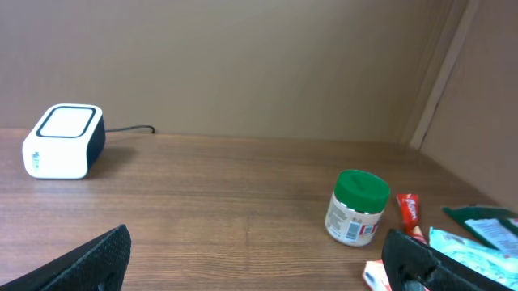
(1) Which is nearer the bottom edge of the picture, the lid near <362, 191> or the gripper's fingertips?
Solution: the gripper's fingertips
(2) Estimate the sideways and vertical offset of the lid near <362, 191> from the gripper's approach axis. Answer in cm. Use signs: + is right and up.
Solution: 13.2, -12.0
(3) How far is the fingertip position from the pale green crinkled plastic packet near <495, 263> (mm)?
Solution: 390
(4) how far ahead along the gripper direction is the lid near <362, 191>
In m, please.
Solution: 0.206
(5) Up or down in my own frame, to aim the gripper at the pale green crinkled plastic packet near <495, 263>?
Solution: down
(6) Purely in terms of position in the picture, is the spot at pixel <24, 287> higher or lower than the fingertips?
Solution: lower
